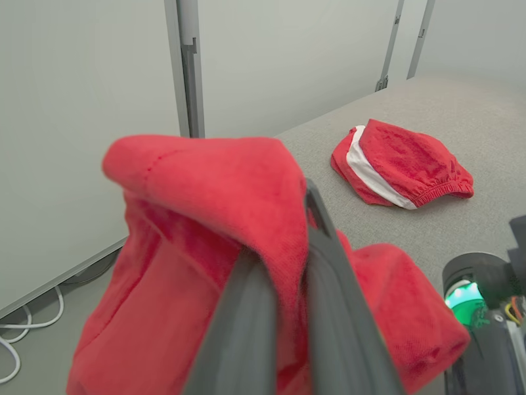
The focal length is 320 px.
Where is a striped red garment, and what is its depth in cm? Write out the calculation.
Position in the image: (404, 162)
Endpoints: (333, 150), (473, 191)
Span in pixels = √((473 - 333)² + (191 - 150)²) = 146 px
Actual span ≈ 22.8 cm
Depth = focal length × actual span / span in pixels = 320 × 22.8 / 146 = 50.0 cm
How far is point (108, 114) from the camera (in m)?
0.614
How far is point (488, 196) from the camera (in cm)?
51.3
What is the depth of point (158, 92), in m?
0.683
